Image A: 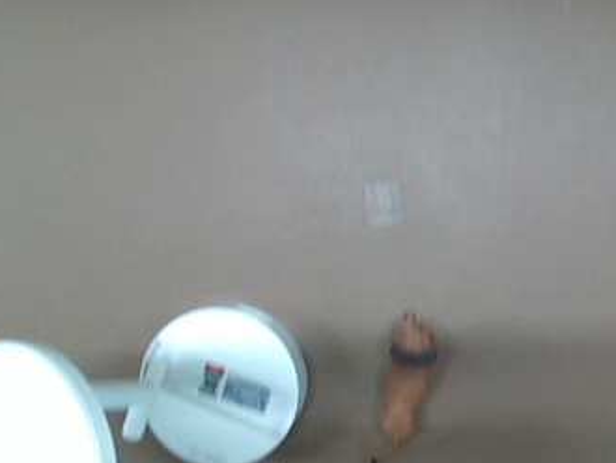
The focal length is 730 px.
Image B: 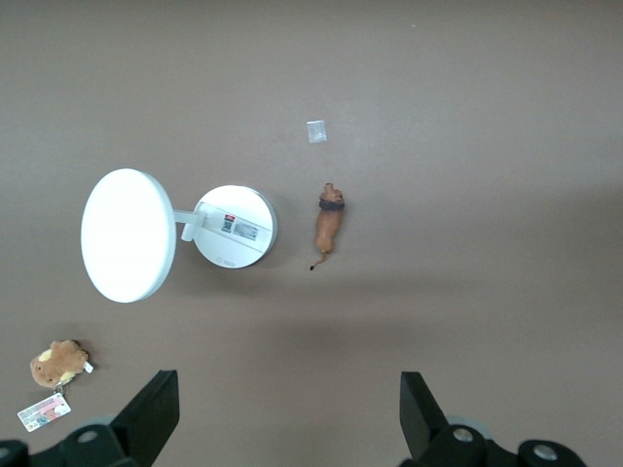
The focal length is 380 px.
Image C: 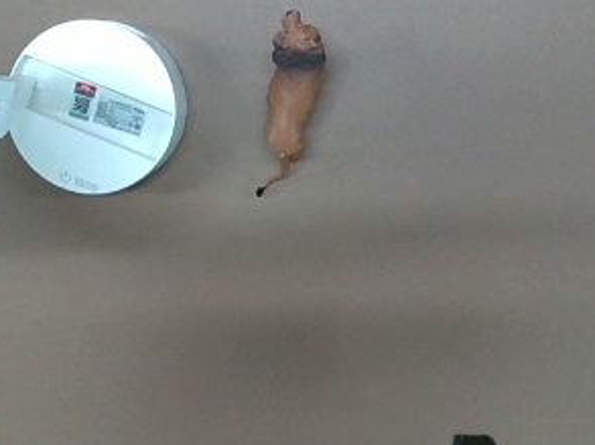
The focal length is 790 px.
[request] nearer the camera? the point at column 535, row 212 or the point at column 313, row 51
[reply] point at column 313, row 51
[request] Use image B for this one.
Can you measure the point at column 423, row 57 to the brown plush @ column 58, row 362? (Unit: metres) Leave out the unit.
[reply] 0.699
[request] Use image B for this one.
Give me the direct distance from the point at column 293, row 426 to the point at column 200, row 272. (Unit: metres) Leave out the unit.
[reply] 0.280
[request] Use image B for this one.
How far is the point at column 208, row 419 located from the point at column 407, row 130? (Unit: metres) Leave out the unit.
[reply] 0.536
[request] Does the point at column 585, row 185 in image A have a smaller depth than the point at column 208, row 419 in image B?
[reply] yes
